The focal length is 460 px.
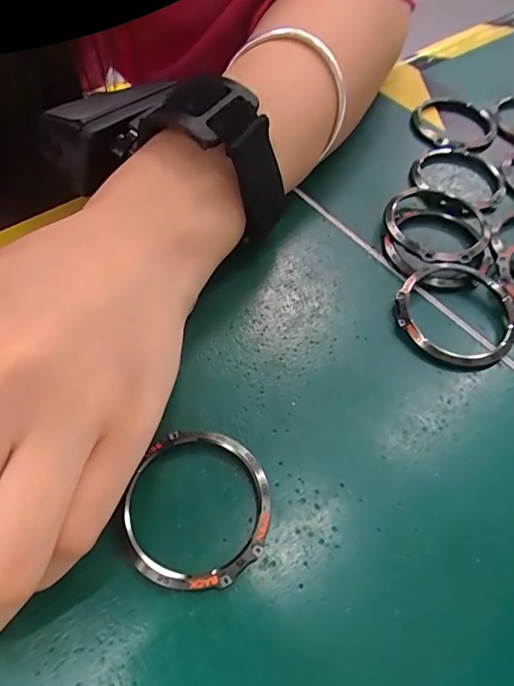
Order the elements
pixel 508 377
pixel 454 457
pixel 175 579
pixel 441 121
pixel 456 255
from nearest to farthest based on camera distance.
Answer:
pixel 175 579, pixel 454 457, pixel 508 377, pixel 456 255, pixel 441 121

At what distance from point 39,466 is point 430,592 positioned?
116mm

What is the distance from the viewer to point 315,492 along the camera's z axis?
149 mm

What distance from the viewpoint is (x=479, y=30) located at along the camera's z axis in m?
0.316

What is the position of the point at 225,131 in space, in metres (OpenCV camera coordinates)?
(-0.011, -0.075, 0.161)

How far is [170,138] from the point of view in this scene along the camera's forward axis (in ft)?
0.548

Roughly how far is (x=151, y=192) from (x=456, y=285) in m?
0.131

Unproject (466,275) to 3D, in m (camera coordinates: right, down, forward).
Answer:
(0.090, -0.029, 0.197)

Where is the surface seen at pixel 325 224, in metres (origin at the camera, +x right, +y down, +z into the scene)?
(0.032, -0.056, 0.216)

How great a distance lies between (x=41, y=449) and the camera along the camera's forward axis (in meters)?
0.106

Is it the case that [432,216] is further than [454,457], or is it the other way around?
[432,216]

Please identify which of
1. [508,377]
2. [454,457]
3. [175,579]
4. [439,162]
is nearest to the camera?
[175,579]

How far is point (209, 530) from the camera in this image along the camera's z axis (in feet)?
0.465

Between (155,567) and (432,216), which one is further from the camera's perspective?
(432,216)

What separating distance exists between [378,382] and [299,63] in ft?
0.484

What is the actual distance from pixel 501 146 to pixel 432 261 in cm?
11.2

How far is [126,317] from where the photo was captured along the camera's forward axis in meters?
0.134

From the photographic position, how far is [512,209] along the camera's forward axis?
0.229 m

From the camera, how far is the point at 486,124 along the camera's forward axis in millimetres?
261

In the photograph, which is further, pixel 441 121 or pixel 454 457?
pixel 441 121

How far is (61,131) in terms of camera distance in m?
0.182

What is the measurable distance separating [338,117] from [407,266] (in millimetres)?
74

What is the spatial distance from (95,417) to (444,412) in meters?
0.120
